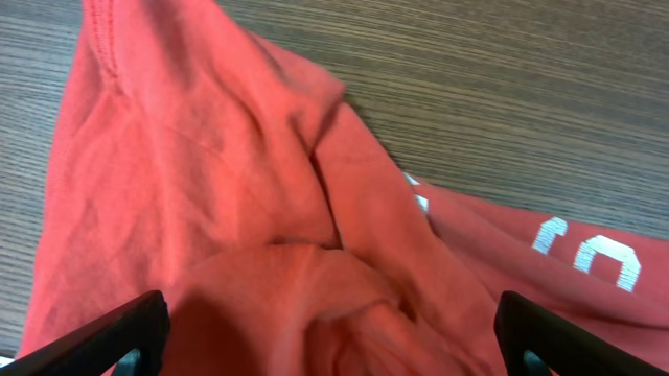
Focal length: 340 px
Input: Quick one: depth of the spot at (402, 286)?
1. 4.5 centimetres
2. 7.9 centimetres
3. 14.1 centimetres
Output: 3
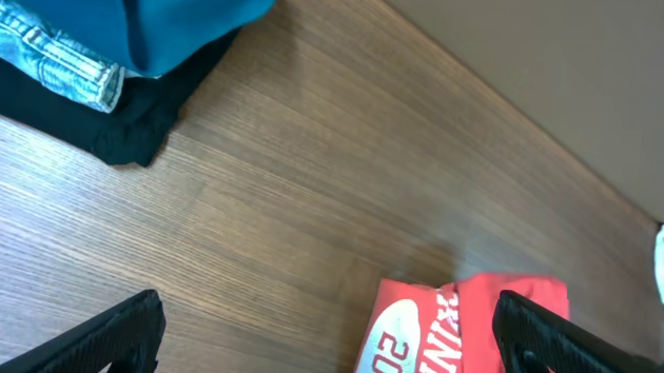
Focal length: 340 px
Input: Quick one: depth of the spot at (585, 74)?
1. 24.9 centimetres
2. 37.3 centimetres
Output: 2
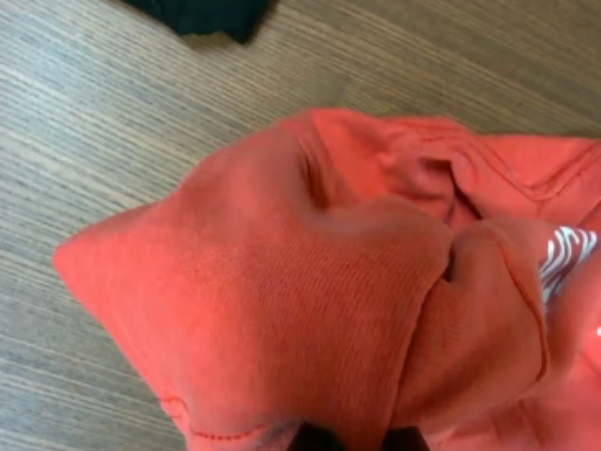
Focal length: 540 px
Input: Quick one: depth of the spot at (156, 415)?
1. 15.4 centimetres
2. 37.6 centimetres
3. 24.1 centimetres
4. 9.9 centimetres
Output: 3
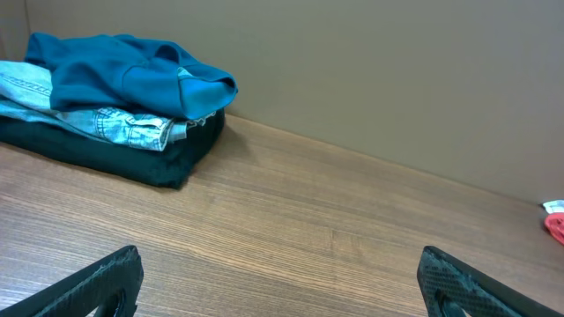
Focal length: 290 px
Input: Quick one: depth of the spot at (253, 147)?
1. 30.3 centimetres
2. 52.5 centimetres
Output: 2
